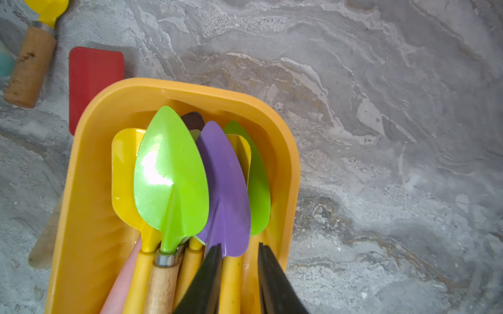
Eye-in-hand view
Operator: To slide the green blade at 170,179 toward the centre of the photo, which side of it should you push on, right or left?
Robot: left
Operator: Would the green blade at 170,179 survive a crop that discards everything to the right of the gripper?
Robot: yes
